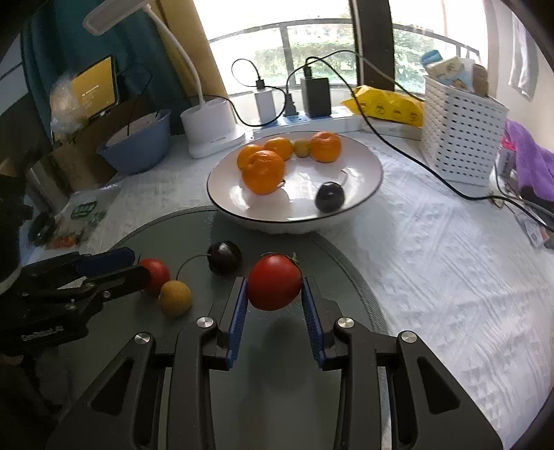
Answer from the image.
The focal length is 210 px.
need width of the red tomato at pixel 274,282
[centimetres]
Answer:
Approx. 3.0 centimetres
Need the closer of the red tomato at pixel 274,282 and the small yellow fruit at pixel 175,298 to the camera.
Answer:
The red tomato
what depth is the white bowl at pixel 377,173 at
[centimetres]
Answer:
Approx. 17.7 centimetres
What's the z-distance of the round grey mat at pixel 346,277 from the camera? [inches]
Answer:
Approx. 5.7 inches
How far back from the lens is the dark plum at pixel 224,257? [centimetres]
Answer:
Approx. 15.1 centimetres
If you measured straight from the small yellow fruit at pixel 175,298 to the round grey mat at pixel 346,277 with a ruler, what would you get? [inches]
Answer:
Approx. 4.8 inches
